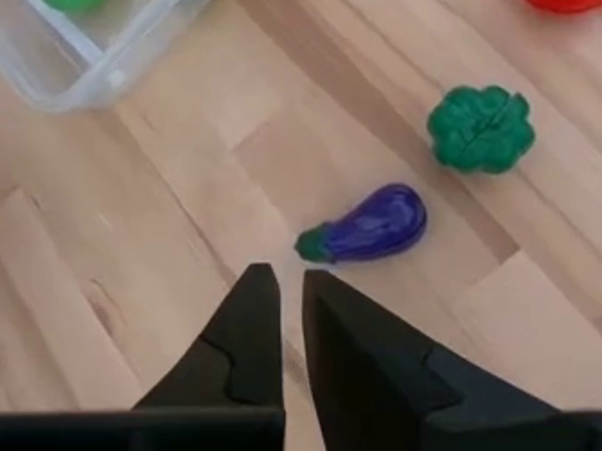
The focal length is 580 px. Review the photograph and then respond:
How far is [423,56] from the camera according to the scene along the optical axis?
1.151 feet

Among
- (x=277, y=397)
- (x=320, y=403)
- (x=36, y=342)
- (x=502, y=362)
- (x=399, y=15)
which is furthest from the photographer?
(x=36, y=342)

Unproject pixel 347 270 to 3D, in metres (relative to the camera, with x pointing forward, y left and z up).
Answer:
(0.348, -0.026, -0.026)

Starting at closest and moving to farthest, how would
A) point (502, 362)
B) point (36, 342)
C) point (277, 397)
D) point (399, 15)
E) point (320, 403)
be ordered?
point (277, 397) < point (320, 403) < point (502, 362) < point (399, 15) < point (36, 342)

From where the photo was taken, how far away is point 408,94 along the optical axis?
35.0 cm

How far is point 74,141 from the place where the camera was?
1.283 ft

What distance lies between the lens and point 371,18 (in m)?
0.359

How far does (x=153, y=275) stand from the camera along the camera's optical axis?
0.371 metres

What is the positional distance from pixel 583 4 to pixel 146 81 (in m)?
0.258

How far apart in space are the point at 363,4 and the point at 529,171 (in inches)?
5.44

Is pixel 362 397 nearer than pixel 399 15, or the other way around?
pixel 362 397

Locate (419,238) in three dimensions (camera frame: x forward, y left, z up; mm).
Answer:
(327, -62, -6)

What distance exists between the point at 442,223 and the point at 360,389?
277 mm

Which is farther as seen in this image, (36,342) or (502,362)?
(36,342)

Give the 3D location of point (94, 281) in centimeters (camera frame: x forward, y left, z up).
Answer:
(37.8, 13.8, -3.7)

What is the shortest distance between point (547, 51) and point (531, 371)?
17.4cm

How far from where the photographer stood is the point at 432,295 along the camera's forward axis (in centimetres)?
33.9

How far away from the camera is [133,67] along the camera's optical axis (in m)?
0.348

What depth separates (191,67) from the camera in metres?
0.379

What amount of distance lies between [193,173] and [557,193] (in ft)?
0.691

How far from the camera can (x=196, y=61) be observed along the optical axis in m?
0.378

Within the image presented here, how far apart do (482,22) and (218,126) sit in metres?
0.168
